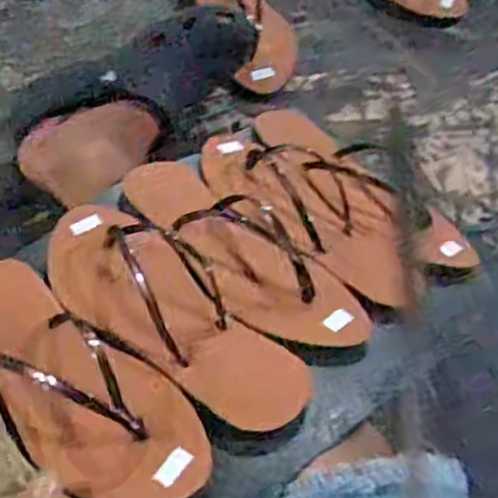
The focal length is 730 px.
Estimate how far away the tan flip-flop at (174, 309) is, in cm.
52.4
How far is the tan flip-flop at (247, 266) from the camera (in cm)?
57.1
